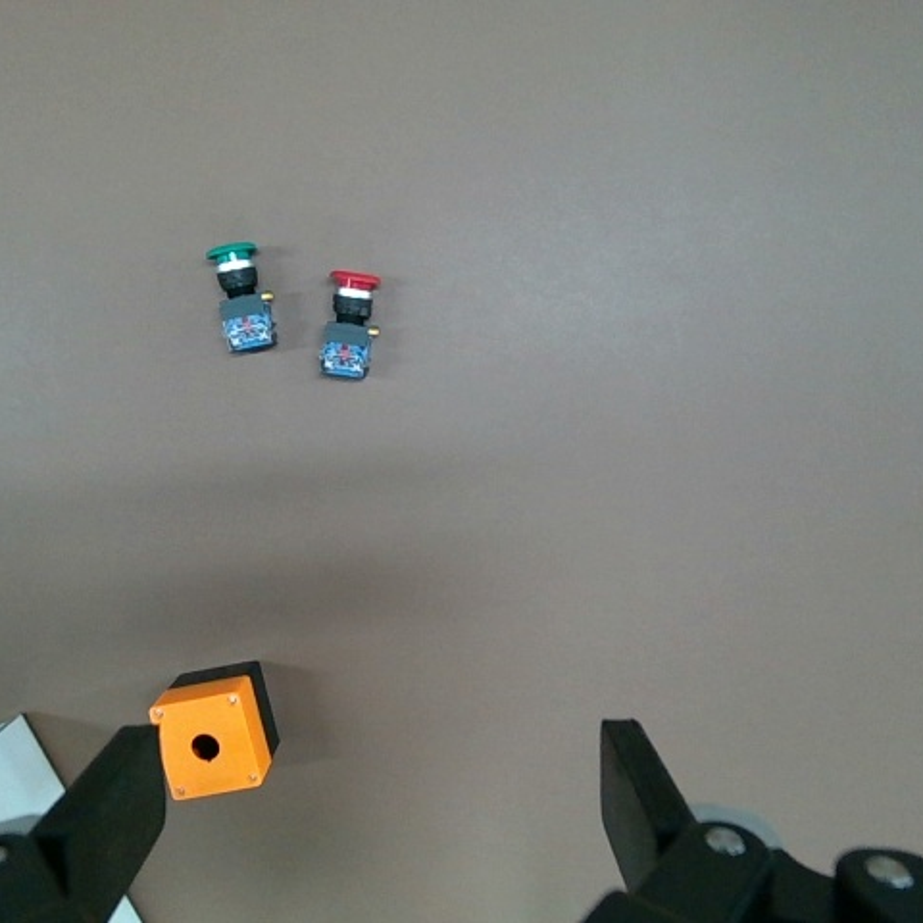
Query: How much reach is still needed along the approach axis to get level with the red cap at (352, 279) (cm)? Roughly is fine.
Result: 40 centimeters ahead.
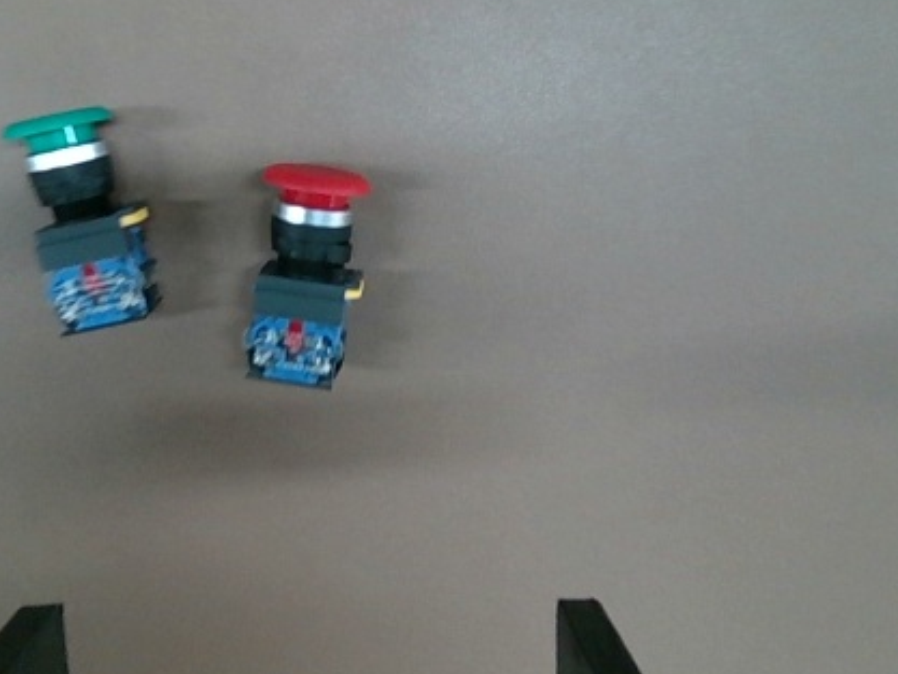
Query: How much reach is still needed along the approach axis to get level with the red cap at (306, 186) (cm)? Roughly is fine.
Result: 14 centimeters ahead.
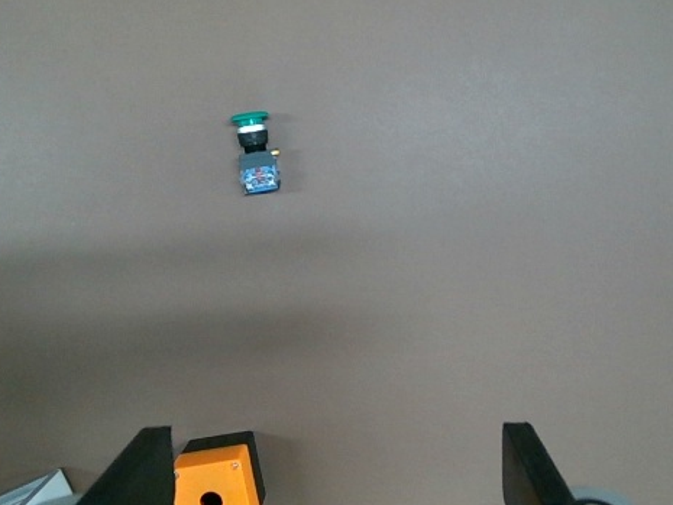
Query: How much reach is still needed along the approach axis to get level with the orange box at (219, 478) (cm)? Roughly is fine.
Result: 35 centimeters ahead.
